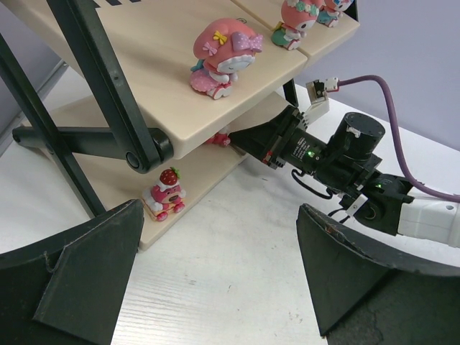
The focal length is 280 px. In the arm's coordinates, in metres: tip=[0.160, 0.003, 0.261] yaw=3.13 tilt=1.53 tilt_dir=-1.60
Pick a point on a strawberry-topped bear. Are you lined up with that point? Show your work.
Strawberry-topped bear: at (163, 198)
Spot straight below the gripper: (149, 305)
Offset right in the picture ~ -0.012 m, after correcting for the viewing angle (in raw pixels, the point is right of the landing spot)
Offset up in the picture ~ 0.110 m
Picture right, in the arm's axes = (cos(yaw), sin(yaw)) = (cos(3.13), sin(3.13)) = (-1.000, 0.012)
Picture up, in the arm's axes = (-sin(yaw), cos(yaw)) = (-0.012, -1.000)
Move = offset right * picture right + offset up * picture up = -0.012 * (-1.000, 0.012) + 0.110 * (-0.012, -1.000) = (0.011, -0.110) m
Target = tip + move = (0.160, 0.003) + (0.011, -0.110) = (0.171, -0.107) m
Length of the move = sqrt(0.011**2 + (-0.110)**2) = 0.111 m
Lined up (within 0.02 m)? 0.111 >= 0.02, so no
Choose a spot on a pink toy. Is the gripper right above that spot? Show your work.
Pink toy: at (226, 48)
Spot straight below the gripper: (149, 305)
Offset right in the picture ~ -0.007 m, after correcting for the viewing angle (in raw pixels, the point is right of the landing spot)
Offset up in the picture ~ 0.112 m
Picture right, in the arm's axes = (cos(yaw), sin(yaw)) = (cos(3.13), sin(3.13)) = (-1.000, 0.012)
Picture up, in the arm's axes = (-sin(yaw), cos(yaw)) = (-0.012, -1.000)
Move = offset right * picture right + offset up * picture up = -0.007 * (-1.000, 0.012) + 0.112 * (-0.012, -1.000) = (0.006, -0.112) m
Target = tip + move = (0.160, 0.003) + (0.006, -0.112) = (0.166, -0.109) m
Length of the move = sqrt(0.006**2 + (-0.112)**2) = 0.112 m
Lined up (within 0.02 m)? 0.112 >= 0.02, so no
